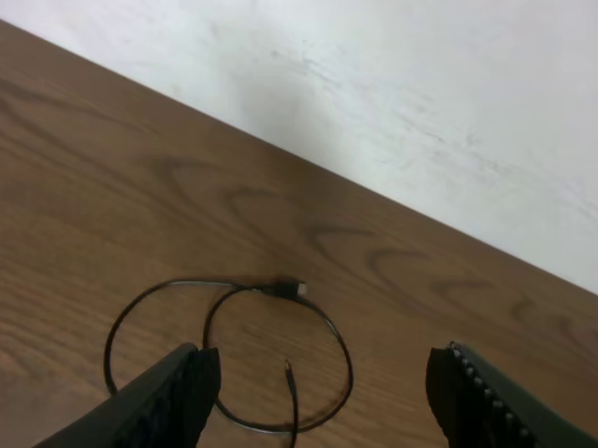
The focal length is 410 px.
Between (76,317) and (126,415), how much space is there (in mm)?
392

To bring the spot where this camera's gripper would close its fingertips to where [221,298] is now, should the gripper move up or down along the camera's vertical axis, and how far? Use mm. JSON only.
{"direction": "down", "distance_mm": 47}

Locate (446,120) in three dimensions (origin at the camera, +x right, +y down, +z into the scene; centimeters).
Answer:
(16.6, -11.7, 44.5)

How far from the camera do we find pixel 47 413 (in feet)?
1.20

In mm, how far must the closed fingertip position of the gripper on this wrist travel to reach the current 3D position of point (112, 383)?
363

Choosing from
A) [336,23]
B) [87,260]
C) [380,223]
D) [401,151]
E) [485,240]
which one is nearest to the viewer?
[336,23]

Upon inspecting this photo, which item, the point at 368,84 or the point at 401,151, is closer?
the point at 368,84

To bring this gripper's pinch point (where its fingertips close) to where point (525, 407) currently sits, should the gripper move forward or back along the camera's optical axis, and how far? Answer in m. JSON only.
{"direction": "back", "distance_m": 0.031}

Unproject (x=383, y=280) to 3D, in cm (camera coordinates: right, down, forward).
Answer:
(11.2, 7.5, 52.9)

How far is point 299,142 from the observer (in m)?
0.55

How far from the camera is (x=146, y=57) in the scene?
1.641ft

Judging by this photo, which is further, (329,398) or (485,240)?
(485,240)

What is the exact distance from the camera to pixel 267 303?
1.539 feet

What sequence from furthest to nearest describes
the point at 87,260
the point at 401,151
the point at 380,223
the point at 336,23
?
the point at 380,223
the point at 401,151
the point at 87,260
the point at 336,23

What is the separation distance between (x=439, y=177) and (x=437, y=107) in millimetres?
115

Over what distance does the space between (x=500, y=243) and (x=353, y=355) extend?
0.31m

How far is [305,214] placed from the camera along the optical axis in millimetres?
534

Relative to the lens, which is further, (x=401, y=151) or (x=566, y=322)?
(x=566, y=322)

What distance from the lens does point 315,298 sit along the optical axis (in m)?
0.49

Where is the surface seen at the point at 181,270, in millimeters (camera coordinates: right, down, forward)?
(-128, 51, 454)

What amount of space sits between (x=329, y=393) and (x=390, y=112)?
325 mm

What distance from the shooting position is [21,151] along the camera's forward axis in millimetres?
455

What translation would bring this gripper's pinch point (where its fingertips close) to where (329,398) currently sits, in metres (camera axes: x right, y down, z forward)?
(0.029, 0.159, 0.349)

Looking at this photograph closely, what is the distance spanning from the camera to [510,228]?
56.9 centimetres

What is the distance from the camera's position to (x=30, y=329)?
38.9 cm

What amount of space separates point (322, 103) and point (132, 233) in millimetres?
260

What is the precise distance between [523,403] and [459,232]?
58.2cm
